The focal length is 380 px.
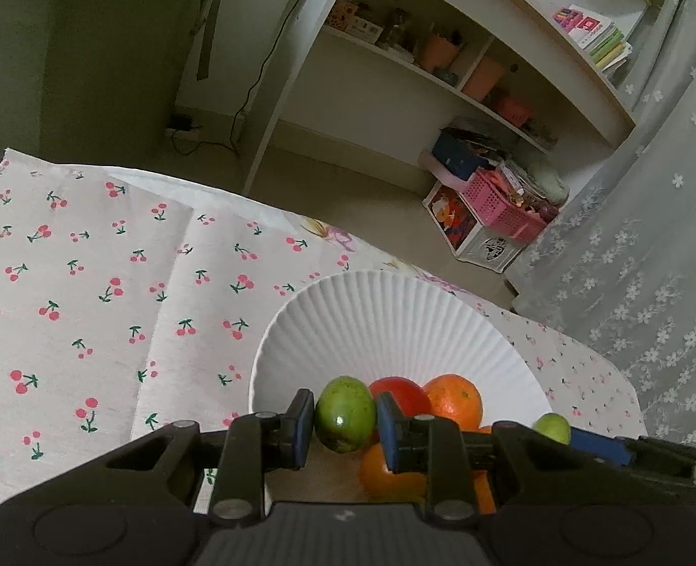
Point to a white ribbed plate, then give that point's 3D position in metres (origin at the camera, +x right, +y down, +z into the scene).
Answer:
(396,317), at (0.031, 0.022, 0.240)

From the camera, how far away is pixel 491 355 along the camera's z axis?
253 millimetres

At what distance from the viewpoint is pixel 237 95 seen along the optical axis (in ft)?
3.142

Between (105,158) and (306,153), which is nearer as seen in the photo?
(105,158)

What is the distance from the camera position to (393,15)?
864 millimetres

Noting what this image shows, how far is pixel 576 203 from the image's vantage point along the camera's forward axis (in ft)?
3.128

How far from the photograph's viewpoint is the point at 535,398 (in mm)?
236

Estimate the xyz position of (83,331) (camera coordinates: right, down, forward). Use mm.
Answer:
(-142, 23, 164)

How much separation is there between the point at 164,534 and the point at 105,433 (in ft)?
0.413

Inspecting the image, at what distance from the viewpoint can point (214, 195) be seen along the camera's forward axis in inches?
11.18

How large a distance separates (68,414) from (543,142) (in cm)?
140.7

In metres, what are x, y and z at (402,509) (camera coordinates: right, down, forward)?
(0.010, 0.040, 0.058)

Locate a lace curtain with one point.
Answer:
(683, 221)

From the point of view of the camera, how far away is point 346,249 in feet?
1.042

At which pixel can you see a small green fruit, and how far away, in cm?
(344,413), 13.9 cm

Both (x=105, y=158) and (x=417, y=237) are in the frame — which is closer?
(x=105, y=158)

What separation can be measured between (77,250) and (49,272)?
0.025 metres

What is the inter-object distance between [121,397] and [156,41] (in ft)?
1.618

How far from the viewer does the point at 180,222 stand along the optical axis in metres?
0.250

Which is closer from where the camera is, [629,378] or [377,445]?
[377,445]
